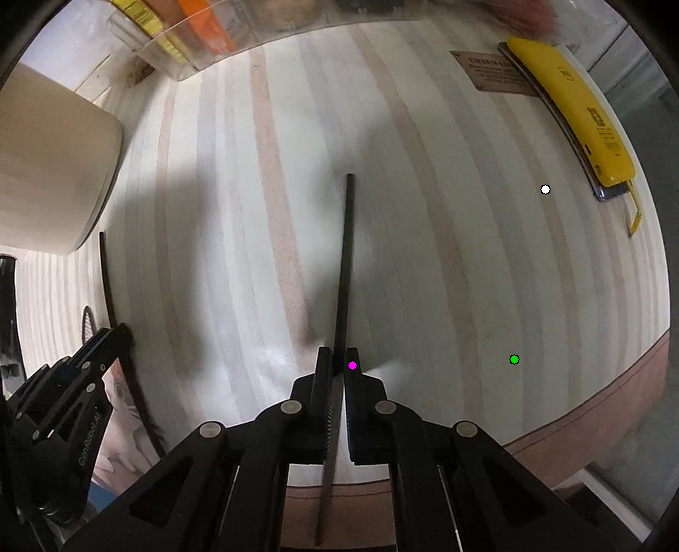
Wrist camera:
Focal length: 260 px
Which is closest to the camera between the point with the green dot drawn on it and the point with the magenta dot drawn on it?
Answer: The point with the magenta dot drawn on it.
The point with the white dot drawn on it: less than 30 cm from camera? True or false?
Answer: True.
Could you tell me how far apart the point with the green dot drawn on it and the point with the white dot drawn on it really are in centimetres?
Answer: 11.4 cm.
